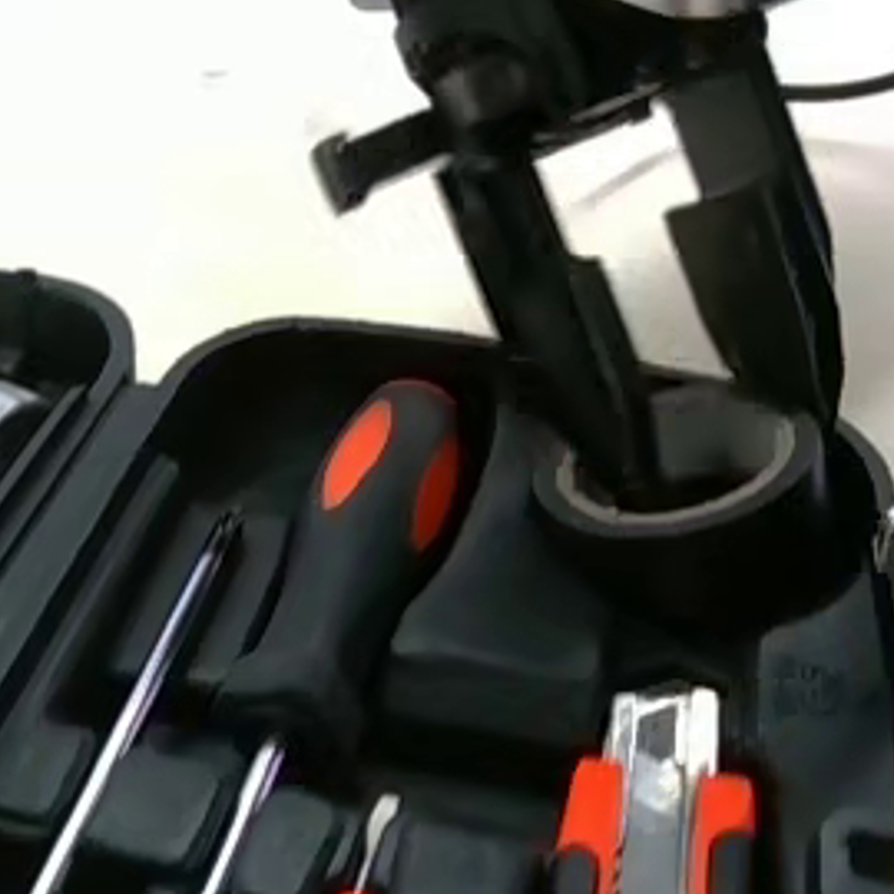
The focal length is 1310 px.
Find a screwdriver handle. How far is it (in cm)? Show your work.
Location: (382, 495)
Edge pixels: (292, 535), (417, 589)
Apparent span = √((417 − 292)² + (589 − 535)²) = 136 px
Actual span ≈ 2.4 cm
Distance = focal length × actual span ÷ apparent span = 1310 × 2.4 ÷ 136 = 23.1 cm
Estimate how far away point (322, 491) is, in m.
0.24
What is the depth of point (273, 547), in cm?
24.2
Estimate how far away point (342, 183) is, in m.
0.25
